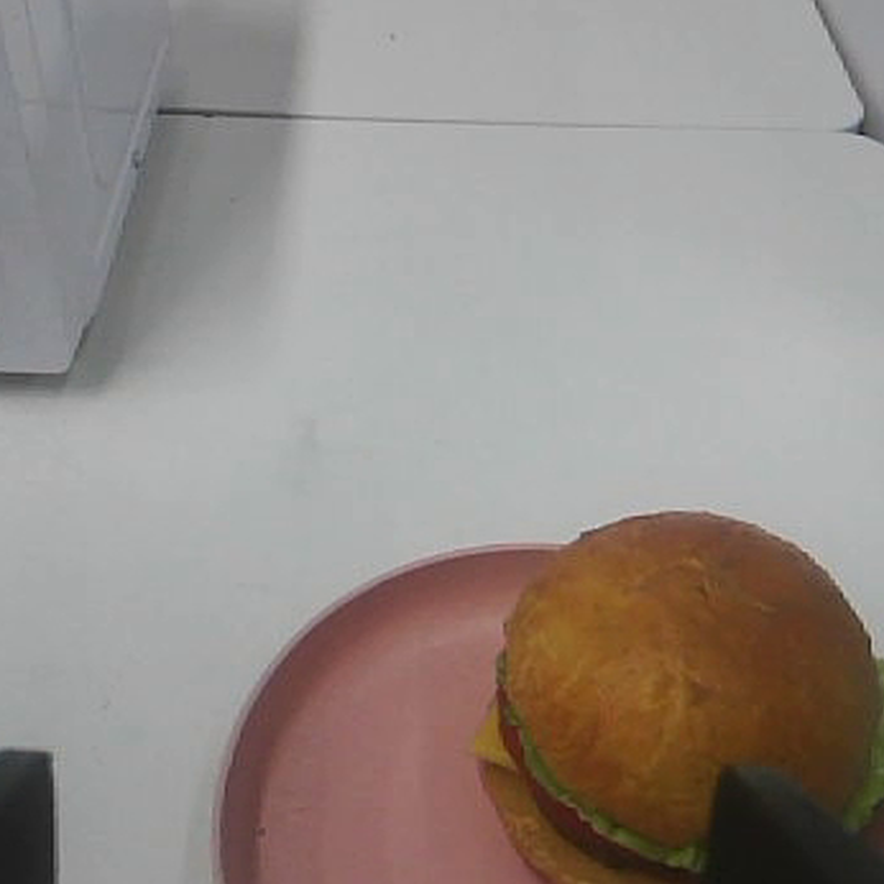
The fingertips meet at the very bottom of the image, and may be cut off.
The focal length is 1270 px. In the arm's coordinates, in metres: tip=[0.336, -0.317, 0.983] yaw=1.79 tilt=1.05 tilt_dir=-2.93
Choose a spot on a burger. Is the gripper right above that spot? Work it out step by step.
Burger: pixel (693, 719)
Spot straight below the gripper: below the picture
Gap right in the picture: about 0.082 m
Gap up in the picture: about 0.109 m
Picture right, in the arm's axes = (cos(yaw), sin(yaw)) = (cos(1.79), sin(1.79)) = (-0.217, 0.976)
Picture up, in the arm's axes = (-sin(yaw), cos(yaw)) = (-0.976, -0.217)
Move = gap right * picture right + gap up * picture up = 0.082 * (-0.217, 0.976) + 0.109 * (-0.976, -0.217) = (-0.124, 0.056) m
New position = tip + move = (0.336, -0.317) + (-0.124, 0.056) = (0.212, -0.261) m
Distance to move = sqrt((-0.124)^2 + 0.056^2) = 0.136 m
Lined up (within 0.02 m)? 0.136 >= 0.02, so no
